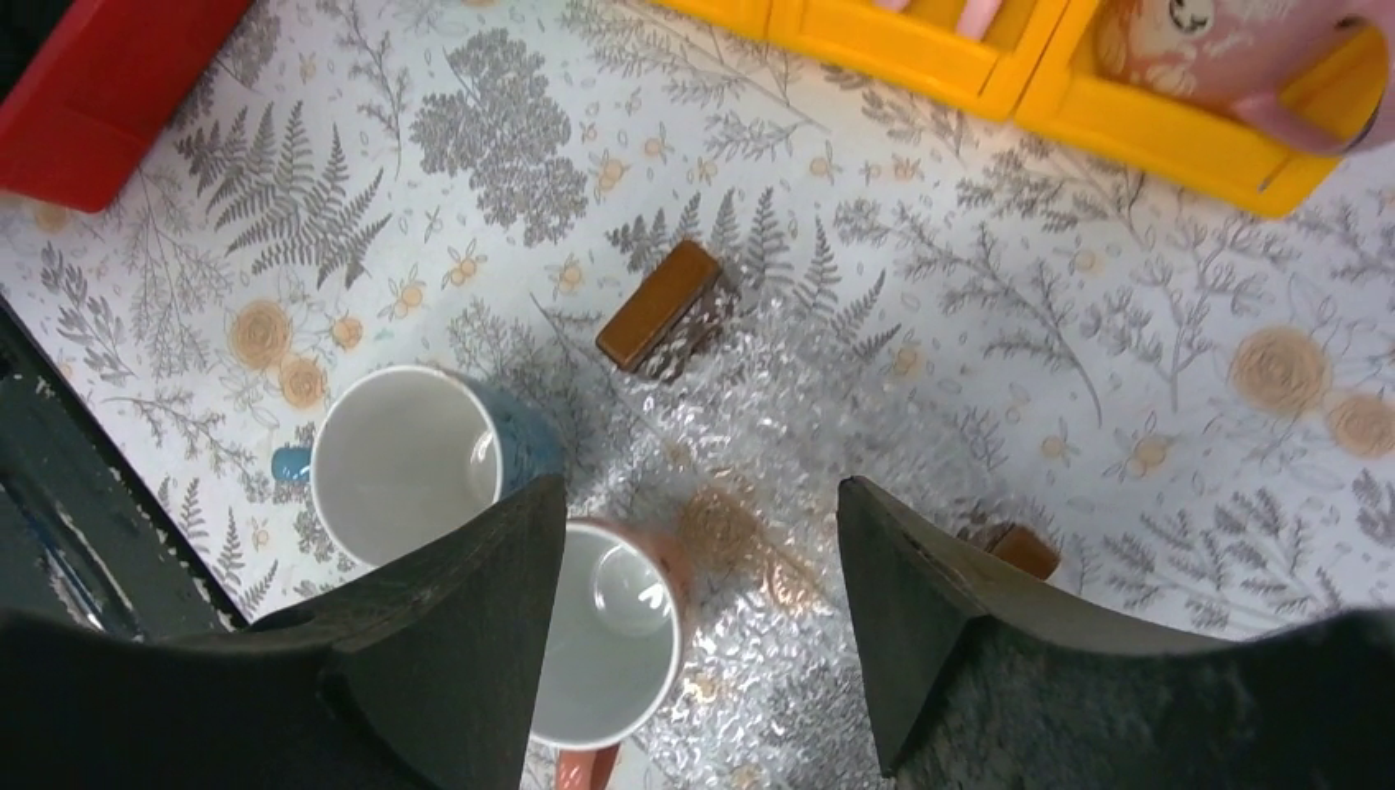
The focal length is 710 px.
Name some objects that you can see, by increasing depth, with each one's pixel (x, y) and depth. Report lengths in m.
1. brown wooden block: [688, 274], 0.290 m
2. yellow plastic tray: [1066, 99], 0.303 m
3. white and blue mug: [407, 456], 0.316 m
4. yellow plastic tray: [917, 48], 0.318 m
5. white and orange mug: [621, 626], 0.356 m
6. clear plastic wrap: [744, 455], 0.359 m
7. red box: [81, 117], 0.386 m

